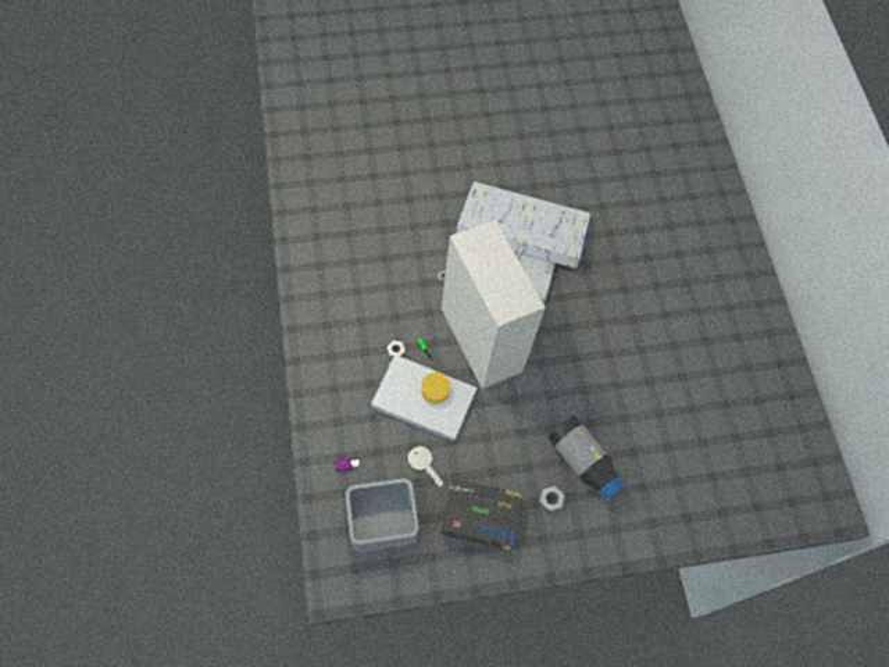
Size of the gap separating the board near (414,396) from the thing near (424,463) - 22 millimetres
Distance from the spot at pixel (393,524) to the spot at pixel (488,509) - 112 millimetres
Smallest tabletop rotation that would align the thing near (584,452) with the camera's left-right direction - 53 deg
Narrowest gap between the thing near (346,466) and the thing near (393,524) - 30 millimetres
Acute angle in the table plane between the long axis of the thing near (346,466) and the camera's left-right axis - 6 deg
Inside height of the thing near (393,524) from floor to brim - 41 millimetres
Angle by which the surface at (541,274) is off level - 0 deg
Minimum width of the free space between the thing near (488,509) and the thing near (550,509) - 23 millimetres
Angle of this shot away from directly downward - 25 deg
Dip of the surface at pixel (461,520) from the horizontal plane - 0 deg
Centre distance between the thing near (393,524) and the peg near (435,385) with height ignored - 169 millimetres
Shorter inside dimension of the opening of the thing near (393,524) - 59 millimetres
